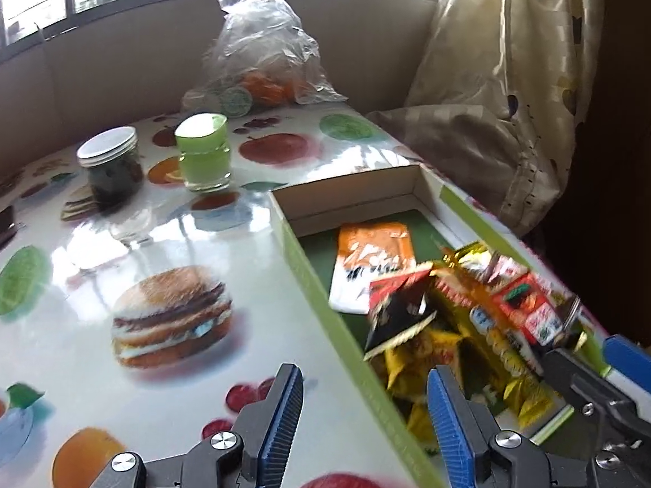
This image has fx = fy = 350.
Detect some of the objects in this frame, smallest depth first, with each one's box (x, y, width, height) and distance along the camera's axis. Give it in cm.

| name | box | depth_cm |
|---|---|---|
| yellow snack packet | [384, 326, 79, 77] | 16.8 |
| yellow snack packet | [407, 403, 31, 47] | 17.3 |
| yellow snack packet | [503, 378, 51, 51] | 18.3 |
| red snack packet | [493, 273, 70, 73] | 19.5 |
| orange and white packet | [329, 223, 87, 91] | 24.0 |
| dark jar with lid | [77, 126, 67, 85] | 26.2 |
| green glass jar | [175, 113, 56, 79] | 27.8 |

